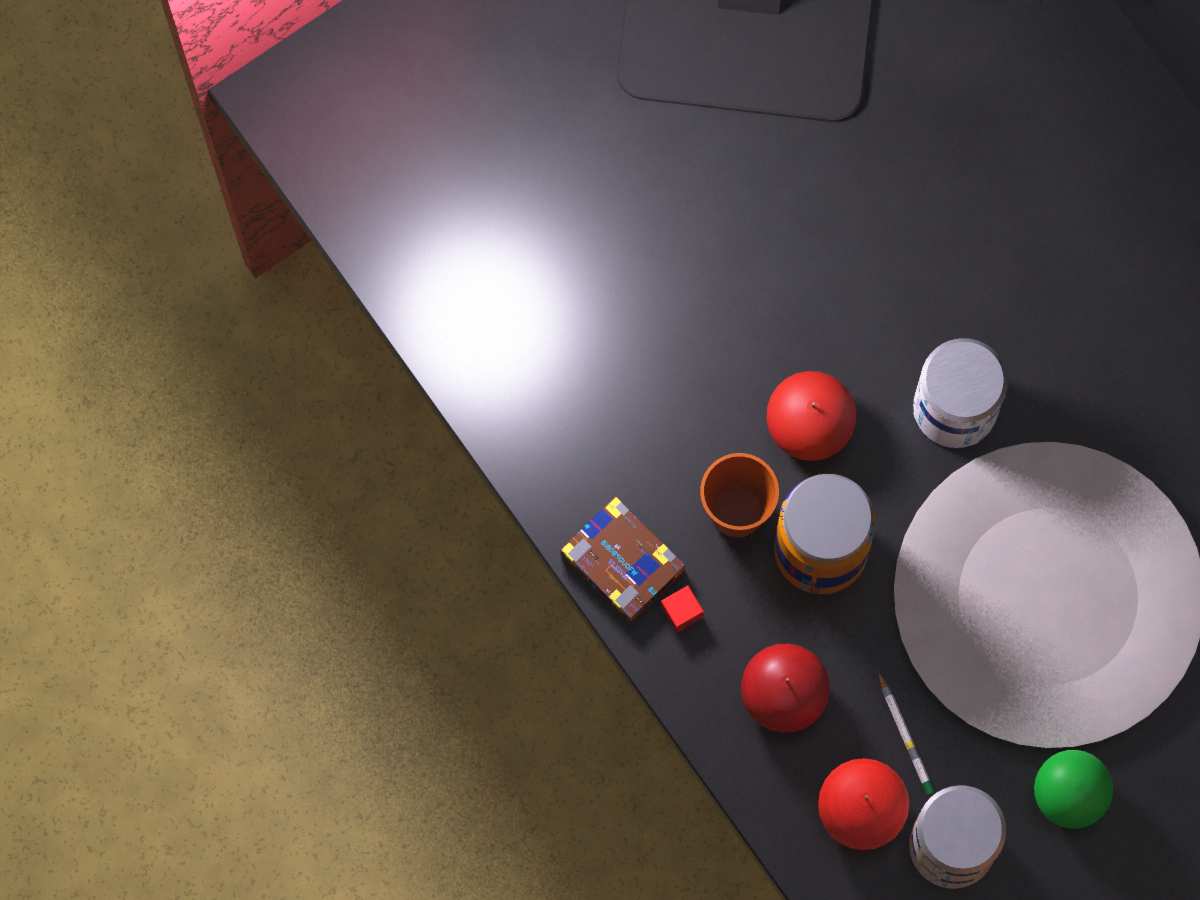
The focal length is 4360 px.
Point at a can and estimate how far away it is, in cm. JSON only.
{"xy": [960, 393], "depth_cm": 371.1}
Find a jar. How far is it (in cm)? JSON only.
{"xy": [824, 533], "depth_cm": 365.6}
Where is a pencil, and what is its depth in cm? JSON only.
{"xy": [906, 736], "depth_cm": 375.1}
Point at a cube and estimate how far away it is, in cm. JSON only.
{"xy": [682, 609], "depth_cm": 375.6}
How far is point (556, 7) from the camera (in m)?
3.903
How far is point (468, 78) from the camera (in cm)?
388.9
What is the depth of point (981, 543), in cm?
379.1
